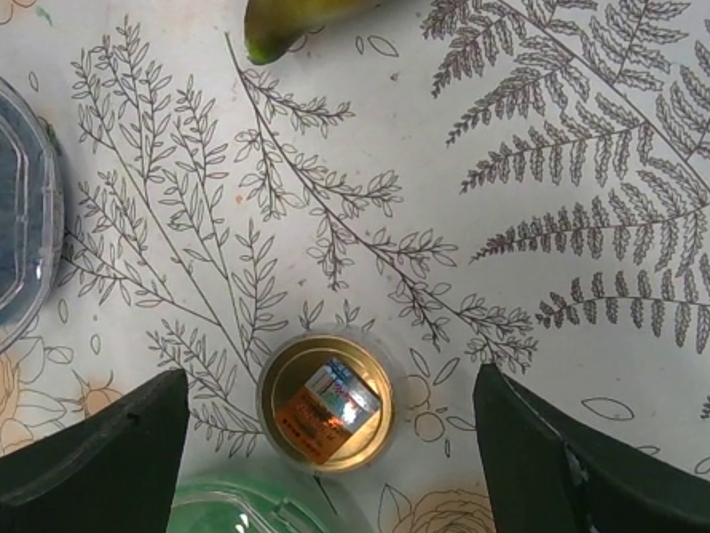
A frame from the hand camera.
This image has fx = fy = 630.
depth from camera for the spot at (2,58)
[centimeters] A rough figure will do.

The camera is 20 cm from the spot at (2,58).

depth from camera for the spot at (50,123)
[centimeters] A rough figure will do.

The camera is 19 cm from the spot at (50,123).

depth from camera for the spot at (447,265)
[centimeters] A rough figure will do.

The camera is 17 cm from the spot at (447,265).

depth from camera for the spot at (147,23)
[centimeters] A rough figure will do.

The camera is 18 cm from the spot at (147,23).

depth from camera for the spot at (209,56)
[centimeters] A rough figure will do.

The camera is 18 cm from the spot at (209,56).

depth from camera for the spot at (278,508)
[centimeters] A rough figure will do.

The camera is 16 cm from the spot at (278,508).

